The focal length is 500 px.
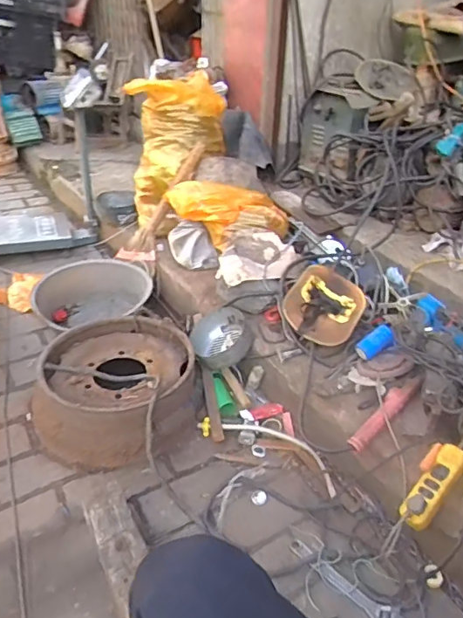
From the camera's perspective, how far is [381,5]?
2.273 metres

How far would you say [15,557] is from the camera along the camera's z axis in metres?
1.103

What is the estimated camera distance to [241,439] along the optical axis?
1361mm

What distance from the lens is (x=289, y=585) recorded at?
103.7 centimetres

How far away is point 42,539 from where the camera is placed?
3.715 feet

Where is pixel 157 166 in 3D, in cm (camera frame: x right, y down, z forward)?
(-29.3, -58.1, 203.6)

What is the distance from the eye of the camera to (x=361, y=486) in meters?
1.225

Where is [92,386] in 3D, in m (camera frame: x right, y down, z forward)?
(-0.362, 0.202, 1.388)

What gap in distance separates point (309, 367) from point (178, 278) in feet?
2.363

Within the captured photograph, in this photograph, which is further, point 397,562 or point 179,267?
point 179,267

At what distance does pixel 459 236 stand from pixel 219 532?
114.1cm

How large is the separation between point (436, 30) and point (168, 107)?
4.307 feet

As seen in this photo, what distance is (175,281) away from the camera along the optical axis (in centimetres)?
187.4

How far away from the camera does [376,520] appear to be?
1.158 metres

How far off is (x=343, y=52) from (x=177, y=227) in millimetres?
1135

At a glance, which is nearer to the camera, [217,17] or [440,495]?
[440,495]

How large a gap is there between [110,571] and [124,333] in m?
0.717

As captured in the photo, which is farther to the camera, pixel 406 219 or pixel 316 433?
pixel 406 219

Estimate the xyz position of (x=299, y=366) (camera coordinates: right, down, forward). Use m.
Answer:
(0.193, 0.157, 1.386)

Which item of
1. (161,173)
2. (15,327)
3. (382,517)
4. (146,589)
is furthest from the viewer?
(161,173)

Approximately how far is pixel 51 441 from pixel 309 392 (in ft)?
2.145

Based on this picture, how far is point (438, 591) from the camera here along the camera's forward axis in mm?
1022

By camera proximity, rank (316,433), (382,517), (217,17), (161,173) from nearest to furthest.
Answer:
(382,517)
(316,433)
(161,173)
(217,17)
